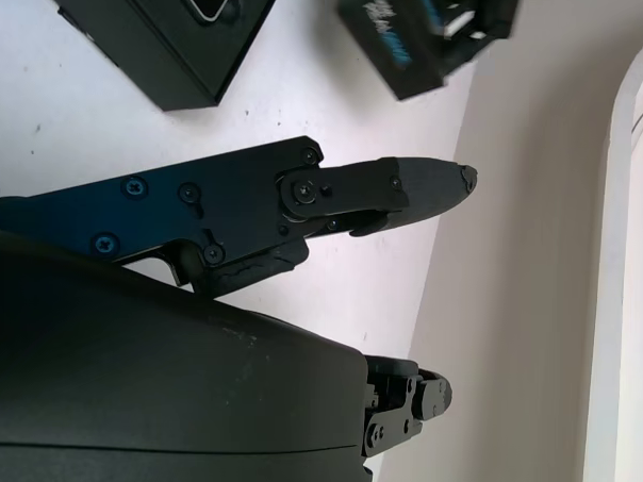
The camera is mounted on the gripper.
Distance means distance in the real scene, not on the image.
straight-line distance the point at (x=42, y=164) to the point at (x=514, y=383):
58 centimetres
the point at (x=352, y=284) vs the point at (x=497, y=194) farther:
The point at (x=497, y=194)
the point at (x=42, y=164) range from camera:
17 centimetres
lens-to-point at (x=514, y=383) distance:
55 centimetres
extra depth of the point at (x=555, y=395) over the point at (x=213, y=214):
44 centimetres
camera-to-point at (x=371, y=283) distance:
49 centimetres
